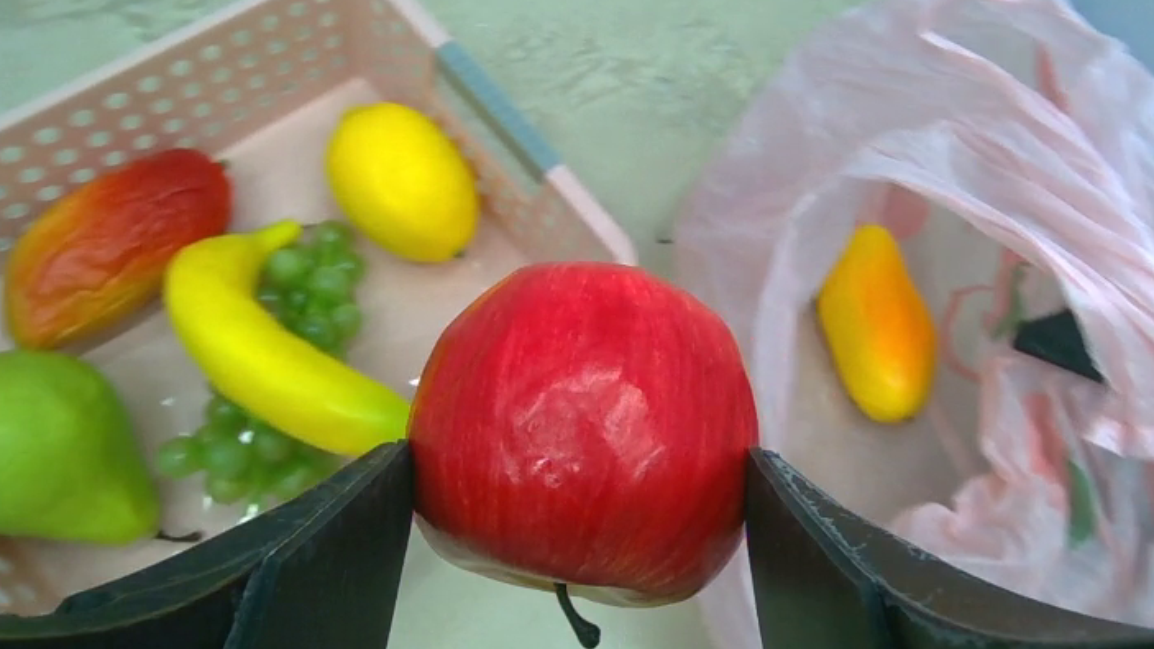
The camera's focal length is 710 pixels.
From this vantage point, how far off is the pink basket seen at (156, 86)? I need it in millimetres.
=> That's 305 mm.
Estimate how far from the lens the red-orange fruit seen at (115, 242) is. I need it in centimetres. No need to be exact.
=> Roughly 30 cm from the viewpoint.
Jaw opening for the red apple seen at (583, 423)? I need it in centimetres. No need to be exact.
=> Best guess: 7 cm.
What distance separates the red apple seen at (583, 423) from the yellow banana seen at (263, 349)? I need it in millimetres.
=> It's about 198 mm.
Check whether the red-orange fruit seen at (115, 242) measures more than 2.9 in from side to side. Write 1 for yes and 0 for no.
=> 0
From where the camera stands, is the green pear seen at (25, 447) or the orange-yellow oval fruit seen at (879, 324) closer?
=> The green pear is the nearer one.
